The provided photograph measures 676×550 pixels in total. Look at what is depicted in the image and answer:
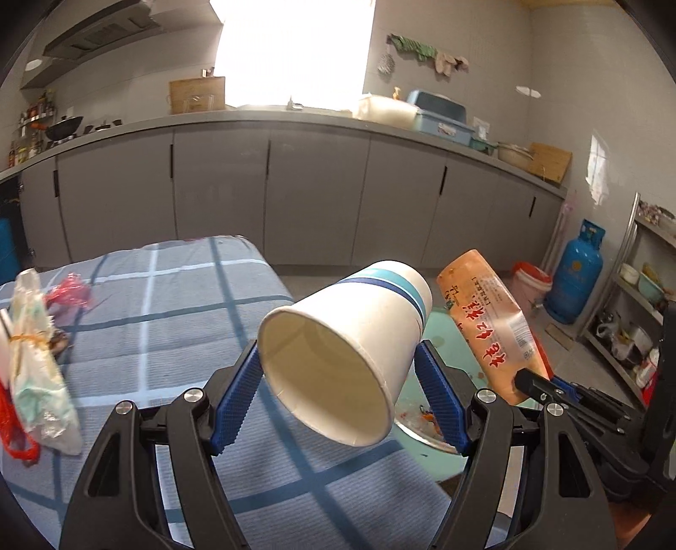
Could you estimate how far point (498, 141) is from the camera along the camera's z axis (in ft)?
5.40

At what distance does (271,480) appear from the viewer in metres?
0.13

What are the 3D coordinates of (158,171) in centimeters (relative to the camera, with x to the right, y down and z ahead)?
(-78.8, -46.6, 87.1)

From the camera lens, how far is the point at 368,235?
1254mm

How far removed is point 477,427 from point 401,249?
51.96 inches

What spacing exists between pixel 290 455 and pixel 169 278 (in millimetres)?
280

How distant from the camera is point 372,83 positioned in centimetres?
132.2

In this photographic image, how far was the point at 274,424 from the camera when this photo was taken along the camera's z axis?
168 mm

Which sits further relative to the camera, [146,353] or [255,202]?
[255,202]

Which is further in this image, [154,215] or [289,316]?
[154,215]

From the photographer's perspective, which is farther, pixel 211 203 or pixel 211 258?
pixel 211 203

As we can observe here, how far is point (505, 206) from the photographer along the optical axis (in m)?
1.32

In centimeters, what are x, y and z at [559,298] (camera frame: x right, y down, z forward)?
(139.3, 12.8, 119.9)

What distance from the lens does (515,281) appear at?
1234 mm

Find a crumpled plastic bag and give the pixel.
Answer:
(36,372)

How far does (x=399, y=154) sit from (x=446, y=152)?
0.858 ft

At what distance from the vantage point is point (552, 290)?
126.1cm

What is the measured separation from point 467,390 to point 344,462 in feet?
0.39

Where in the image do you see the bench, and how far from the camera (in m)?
[169, 322], 0.236 m
